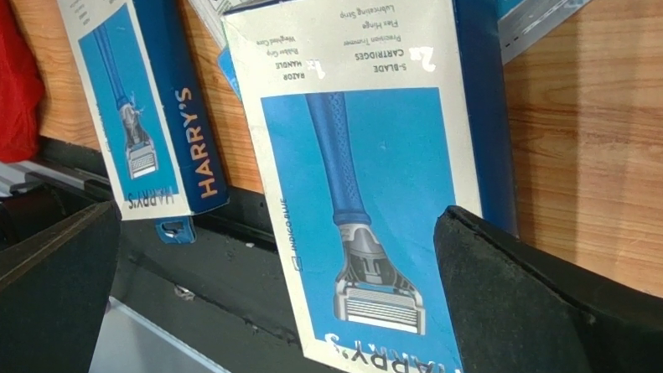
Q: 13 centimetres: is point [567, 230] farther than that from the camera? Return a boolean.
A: true
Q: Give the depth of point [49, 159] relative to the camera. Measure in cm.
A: 59.7
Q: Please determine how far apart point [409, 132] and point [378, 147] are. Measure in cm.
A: 1.6
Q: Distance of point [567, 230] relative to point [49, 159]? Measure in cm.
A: 55.9
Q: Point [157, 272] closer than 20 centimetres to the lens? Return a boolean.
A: false
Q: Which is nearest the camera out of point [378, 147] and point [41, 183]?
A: point [378, 147]
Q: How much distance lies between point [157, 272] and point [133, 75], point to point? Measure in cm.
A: 18.7
